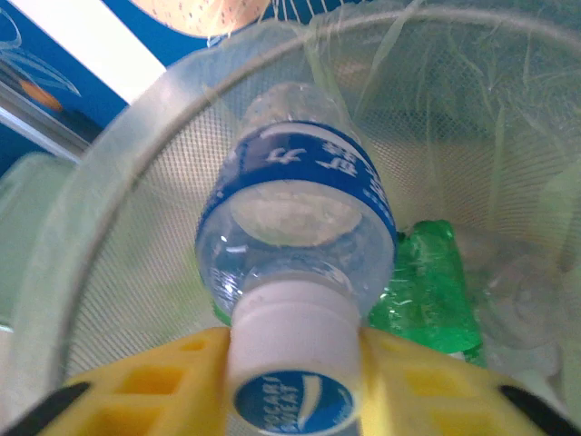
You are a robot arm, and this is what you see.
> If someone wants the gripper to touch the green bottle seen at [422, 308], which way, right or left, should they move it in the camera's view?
Right.
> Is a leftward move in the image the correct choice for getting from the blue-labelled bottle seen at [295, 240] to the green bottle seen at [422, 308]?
No.
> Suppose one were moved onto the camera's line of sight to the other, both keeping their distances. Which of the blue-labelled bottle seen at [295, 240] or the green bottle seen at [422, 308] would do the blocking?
The blue-labelled bottle.
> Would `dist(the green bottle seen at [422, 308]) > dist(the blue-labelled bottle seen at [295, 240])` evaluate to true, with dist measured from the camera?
Yes.
